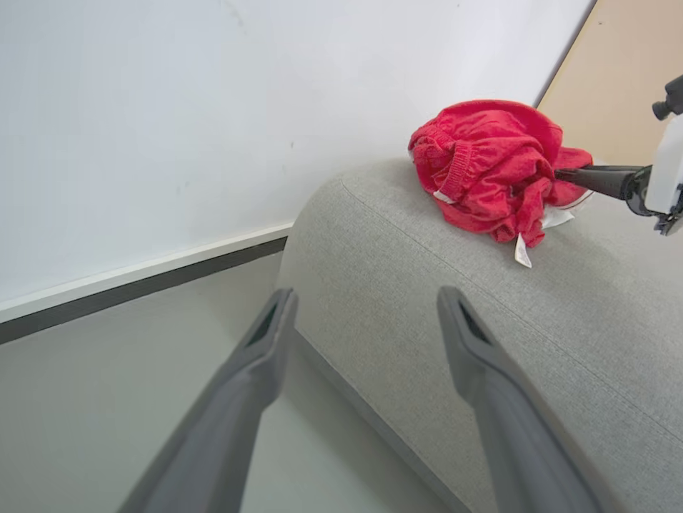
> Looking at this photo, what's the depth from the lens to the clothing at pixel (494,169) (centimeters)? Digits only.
36.5
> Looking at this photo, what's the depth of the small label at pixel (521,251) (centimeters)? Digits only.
36.7
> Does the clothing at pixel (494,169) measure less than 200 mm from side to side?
yes
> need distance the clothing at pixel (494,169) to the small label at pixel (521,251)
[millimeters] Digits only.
91
